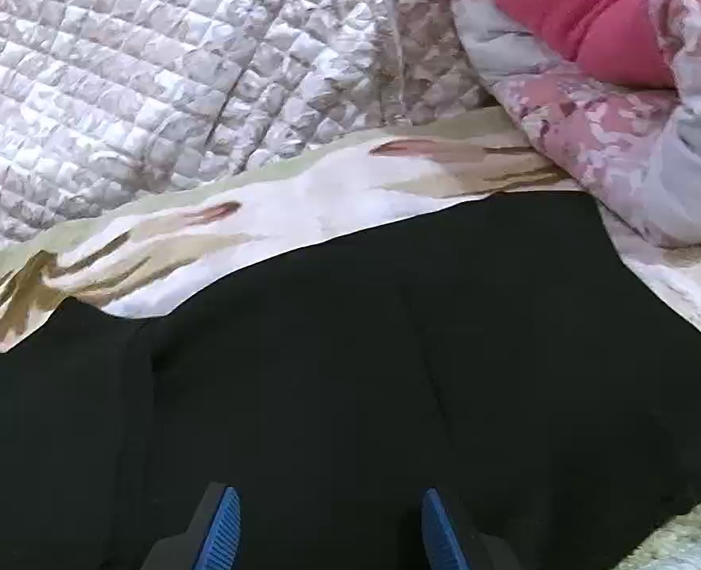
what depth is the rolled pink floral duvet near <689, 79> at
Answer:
The depth is 6.9 in.
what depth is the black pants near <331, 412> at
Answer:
The depth is 6.1 in.
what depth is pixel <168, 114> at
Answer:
The depth is 18.9 in.
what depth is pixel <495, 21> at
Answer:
The depth is 16.6 in.
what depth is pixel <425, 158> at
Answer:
The depth is 15.2 in.
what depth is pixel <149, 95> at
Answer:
The depth is 18.7 in.
